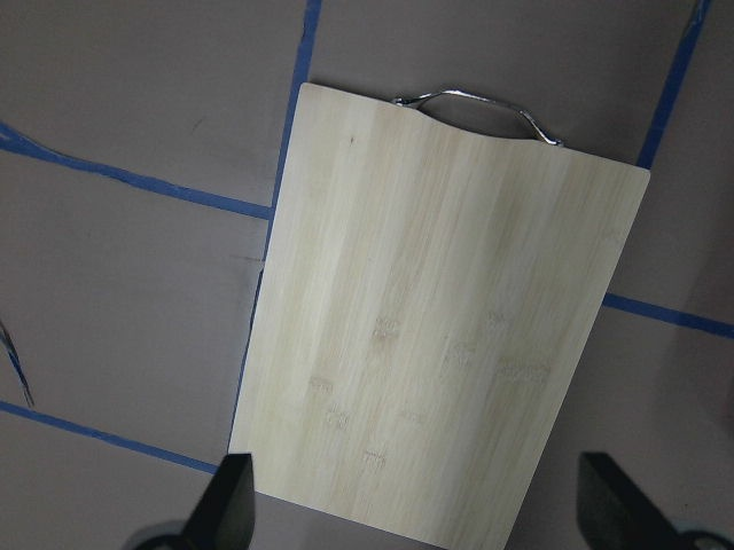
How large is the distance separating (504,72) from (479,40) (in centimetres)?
2.6

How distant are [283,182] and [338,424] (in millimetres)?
194

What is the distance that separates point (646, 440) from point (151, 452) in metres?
0.41

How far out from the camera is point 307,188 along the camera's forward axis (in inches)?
15.01

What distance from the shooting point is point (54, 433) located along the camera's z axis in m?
0.48

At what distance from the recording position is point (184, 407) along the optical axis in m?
0.46

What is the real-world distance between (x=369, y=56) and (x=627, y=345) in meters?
0.28

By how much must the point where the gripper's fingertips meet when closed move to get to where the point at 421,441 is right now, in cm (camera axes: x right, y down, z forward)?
(2.8, 7.3, 26.0)

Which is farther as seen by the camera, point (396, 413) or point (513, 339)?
point (396, 413)

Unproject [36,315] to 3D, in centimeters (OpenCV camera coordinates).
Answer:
(-28.3, 3.3, 45.0)

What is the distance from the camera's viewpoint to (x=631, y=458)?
0.42m

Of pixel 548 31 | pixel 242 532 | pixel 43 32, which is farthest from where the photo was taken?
pixel 43 32

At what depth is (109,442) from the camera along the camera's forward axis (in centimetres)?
47.5

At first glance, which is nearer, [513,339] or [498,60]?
[498,60]

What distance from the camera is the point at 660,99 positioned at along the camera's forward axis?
34.8 cm

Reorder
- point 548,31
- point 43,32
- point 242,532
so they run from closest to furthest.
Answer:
point 242,532 → point 548,31 → point 43,32

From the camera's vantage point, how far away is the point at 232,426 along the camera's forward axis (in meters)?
0.45

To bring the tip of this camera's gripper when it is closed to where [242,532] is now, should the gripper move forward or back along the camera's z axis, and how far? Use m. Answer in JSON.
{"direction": "back", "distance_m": 0.025}

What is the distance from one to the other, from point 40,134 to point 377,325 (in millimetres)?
298

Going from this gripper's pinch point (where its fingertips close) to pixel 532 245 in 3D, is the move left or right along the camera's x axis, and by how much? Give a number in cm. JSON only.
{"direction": "right", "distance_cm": 10.1}

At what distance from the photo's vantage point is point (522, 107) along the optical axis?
1.180 ft

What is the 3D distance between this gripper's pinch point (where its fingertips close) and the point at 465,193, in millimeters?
244

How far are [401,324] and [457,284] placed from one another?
51 millimetres

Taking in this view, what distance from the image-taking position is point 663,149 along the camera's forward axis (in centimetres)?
35.5

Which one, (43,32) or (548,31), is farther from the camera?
(43,32)

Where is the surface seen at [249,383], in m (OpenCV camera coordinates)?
(-0.097, 0.085, 0.427)

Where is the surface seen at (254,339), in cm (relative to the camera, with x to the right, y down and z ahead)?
(-9.1, 4.9, 41.7)
